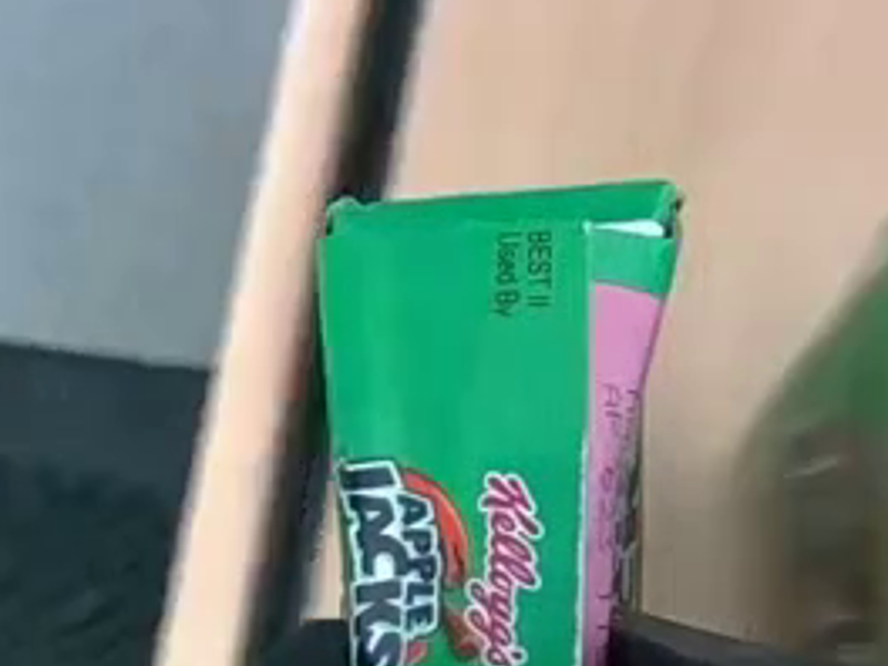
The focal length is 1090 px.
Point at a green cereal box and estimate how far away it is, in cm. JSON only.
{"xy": [492, 287], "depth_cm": 9.6}
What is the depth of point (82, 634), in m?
0.572
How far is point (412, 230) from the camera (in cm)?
9.9
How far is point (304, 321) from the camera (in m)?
0.283
